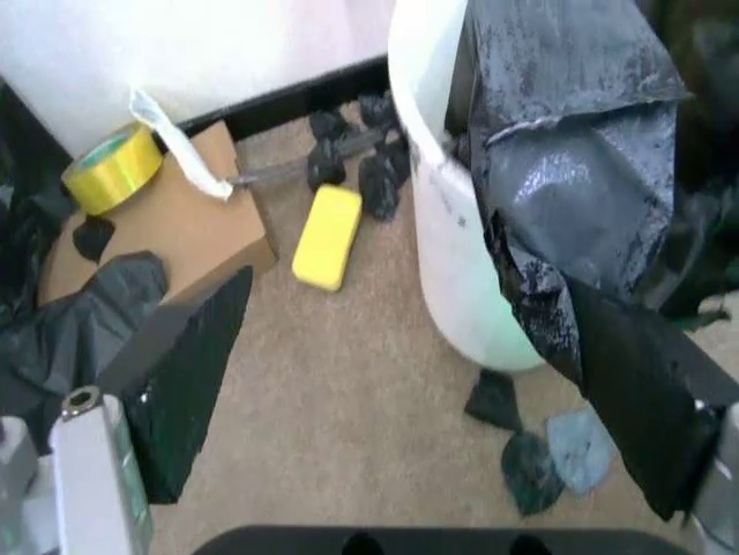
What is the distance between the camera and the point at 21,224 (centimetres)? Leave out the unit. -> 46.5
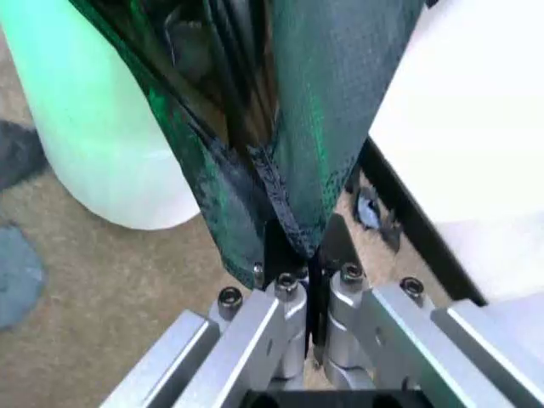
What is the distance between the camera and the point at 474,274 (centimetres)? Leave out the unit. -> 49.6
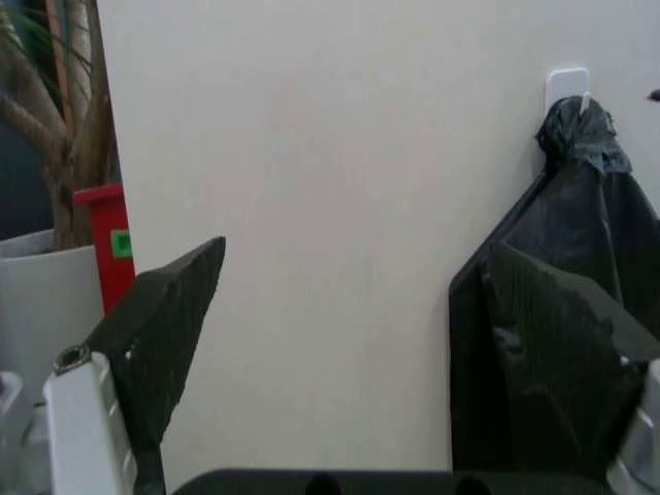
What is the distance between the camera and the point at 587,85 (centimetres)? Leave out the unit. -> 41.9
